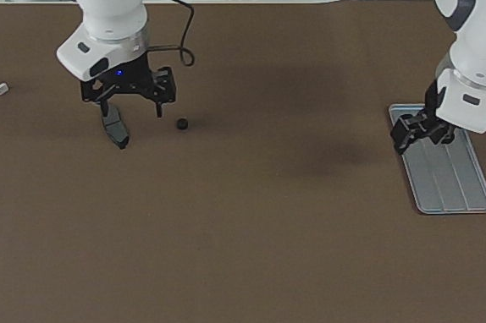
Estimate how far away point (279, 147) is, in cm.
101.5
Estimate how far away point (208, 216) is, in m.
0.92
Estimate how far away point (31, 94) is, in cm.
107.6
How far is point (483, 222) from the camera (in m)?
0.93
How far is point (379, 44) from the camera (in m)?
1.17
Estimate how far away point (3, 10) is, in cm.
121.4
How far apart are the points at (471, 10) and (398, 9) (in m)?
0.60
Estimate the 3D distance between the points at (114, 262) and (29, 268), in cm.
14.1
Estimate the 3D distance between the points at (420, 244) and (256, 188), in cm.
29.7
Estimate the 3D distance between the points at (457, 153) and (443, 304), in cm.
30.1
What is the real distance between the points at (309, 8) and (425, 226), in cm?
56.5
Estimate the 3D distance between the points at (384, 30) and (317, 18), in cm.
15.5
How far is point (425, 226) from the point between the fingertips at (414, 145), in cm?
15.7
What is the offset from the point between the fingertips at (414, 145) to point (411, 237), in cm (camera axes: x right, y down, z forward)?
0.5, 16.3, 2.7
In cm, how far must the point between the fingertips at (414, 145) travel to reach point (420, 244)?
17.7
